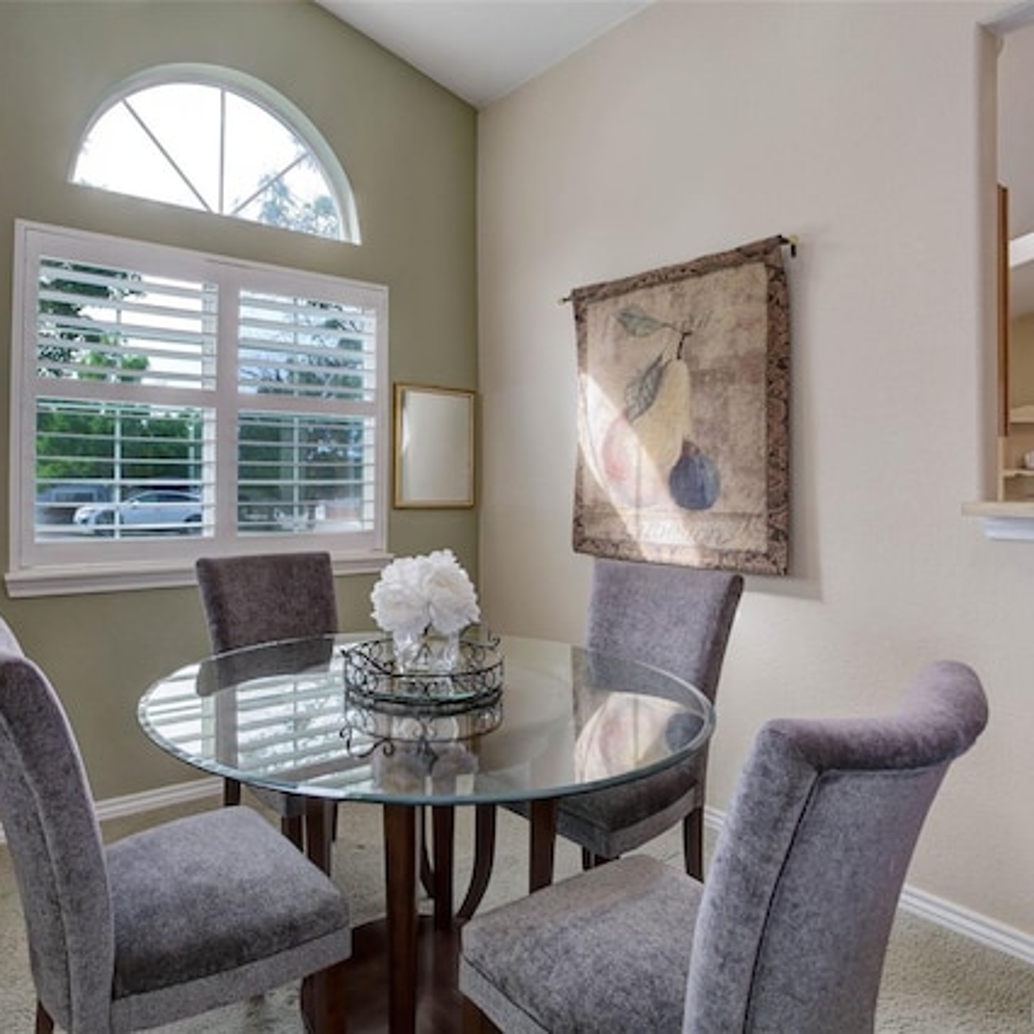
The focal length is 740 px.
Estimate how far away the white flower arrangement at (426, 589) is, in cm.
175.4
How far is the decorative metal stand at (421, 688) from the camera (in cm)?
173.2
